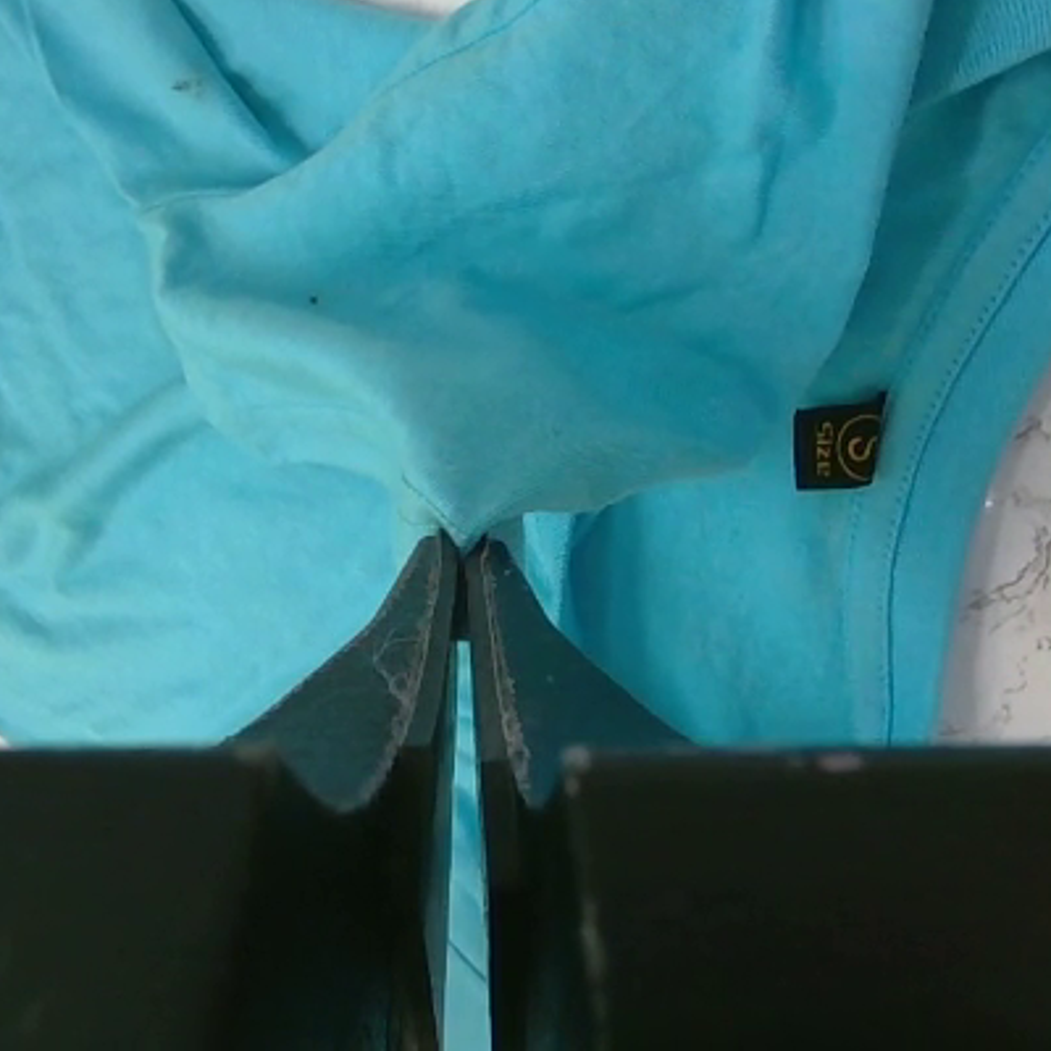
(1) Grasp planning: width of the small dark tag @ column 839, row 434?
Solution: 1.5 cm
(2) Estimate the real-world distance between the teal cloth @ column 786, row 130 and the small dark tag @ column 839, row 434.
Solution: 5.7 cm
